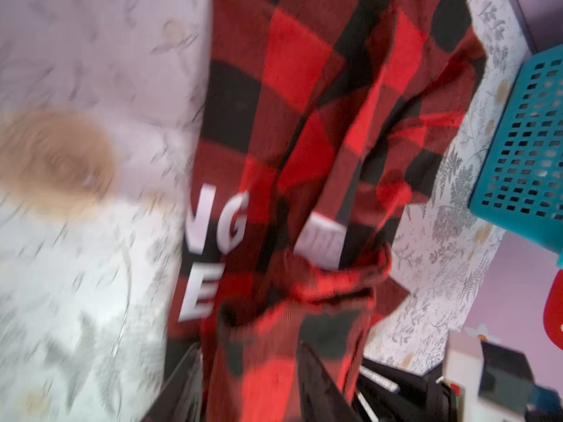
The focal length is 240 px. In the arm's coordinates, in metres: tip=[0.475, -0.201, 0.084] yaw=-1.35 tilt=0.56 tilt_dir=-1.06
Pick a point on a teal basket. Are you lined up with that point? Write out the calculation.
Teal basket: pixel (525, 210)
Going straight down, the gripper lands at: (202, 280)
Gap right in the picture ≈ 0.387 m
Gap up in the picture ≈ -0.005 m, after correcting for the viewing angle (in raw pixels, the point is above the landing spot)
Picture right, in the arm's axes = (cos(yaw), sin(yaw)) = (cos(-1.35), sin(-1.35)) = (0.219, -0.976)
Picture up, in the arm's axes = (-sin(yaw), cos(yaw)) = (0.976, 0.219)
Move = gap right × picture right + gap up × picture up = 0.387 × (0.219, -0.976) + (-0.005) × (0.976, 0.219) = (0.080, -0.379) m
Goal = tip + move = (0.475, -0.201) + (0.080, -0.379) = (0.555, -0.580) m
Distance to move = √(0.080² + (-0.379)²) = 0.387 m
Lined up (within 0.02 m)? 0.387 ≥ 0.02, so no
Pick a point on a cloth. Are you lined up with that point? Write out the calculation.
Cloth: pixel (342, 85)
Going straight down, the gripper lands at: (202, 280)
Gap right in the picture ≈ 0.093 m
Gap up in the picture ≈ 0.104 m
Picture right, in the arm's axes = (cos(yaw), sin(yaw)) = (cos(-1.35), sin(-1.35)) = (0.219, -0.976)
Picture up, in the arm's axes = (-sin(yaw), cos(yaw)) = (0.976, 0.219)
Move = gap right × picture right + gap up × picture up = 0.093 × (0.219, -0.976) + 0.104 × (0.976, 0.219) = (0.122, -0.068) m
Goal = tip + move = (0.475, -0.201) + (0.122, -0.068) = (0.597, -0.269) m
Distance to move = √(0.122² + (-0.068)²) = 0.140 m
Lined up (within 0.02 m)? 0.140 ≥ 0.02, so no
